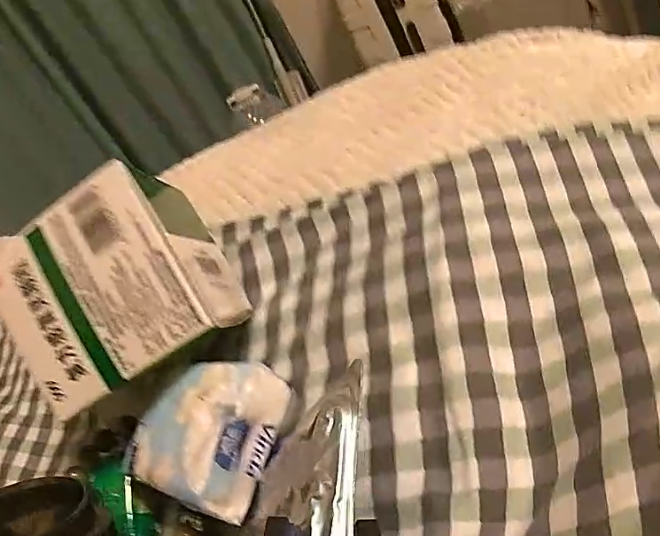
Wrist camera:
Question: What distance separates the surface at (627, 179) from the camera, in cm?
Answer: I'd say 21.3 cm.

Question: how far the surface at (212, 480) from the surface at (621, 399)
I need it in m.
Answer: Approximately 0.131 m.

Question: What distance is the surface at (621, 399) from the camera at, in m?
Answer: Approximately 0.143 m.

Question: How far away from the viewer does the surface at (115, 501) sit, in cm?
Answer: Around 20.4 cm.

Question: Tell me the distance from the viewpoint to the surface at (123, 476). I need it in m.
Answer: 0.209 m or so.

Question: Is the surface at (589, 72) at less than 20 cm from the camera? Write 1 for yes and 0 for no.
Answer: 0

